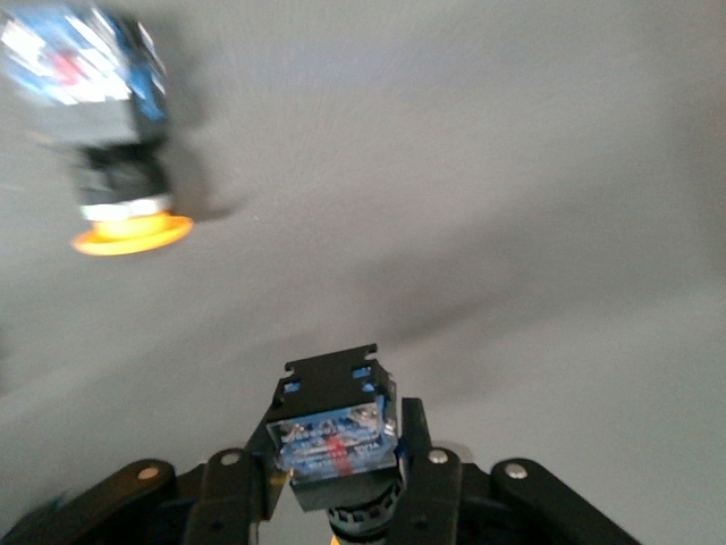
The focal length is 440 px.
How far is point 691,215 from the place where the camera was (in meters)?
0.194

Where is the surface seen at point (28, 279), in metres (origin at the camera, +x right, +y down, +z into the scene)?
(-0.149, 0.002, 0.192)

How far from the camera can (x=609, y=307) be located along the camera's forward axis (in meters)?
0.213

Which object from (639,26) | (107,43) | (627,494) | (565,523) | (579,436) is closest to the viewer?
(565,523)

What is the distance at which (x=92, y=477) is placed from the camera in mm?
244

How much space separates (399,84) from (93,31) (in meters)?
0.102

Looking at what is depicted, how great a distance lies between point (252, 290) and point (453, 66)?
12.5 centimetres

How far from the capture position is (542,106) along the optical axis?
0.561 feet

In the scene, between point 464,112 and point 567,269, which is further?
point 567,269

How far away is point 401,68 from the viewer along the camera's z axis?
0.534ft

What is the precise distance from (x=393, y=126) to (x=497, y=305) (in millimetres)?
97

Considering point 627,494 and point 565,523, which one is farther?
point 627,494

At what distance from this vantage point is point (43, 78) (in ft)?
0.449

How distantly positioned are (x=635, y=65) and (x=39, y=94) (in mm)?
210

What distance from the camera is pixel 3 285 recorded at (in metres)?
0.192

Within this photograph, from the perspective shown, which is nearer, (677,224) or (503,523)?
(503,523)

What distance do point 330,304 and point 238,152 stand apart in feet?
0.255

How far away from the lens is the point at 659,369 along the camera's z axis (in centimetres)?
23.1

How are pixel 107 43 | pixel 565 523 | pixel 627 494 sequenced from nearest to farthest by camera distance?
1. pixel 565 523
2. pixel 107 43
3. pixel 627 494

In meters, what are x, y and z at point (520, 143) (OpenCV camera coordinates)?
(0.062, -0.053, 0.177)

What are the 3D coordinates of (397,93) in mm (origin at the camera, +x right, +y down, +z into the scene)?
(12, -69, 167)

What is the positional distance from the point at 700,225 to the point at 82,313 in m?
0.285

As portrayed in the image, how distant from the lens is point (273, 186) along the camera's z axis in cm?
18.0
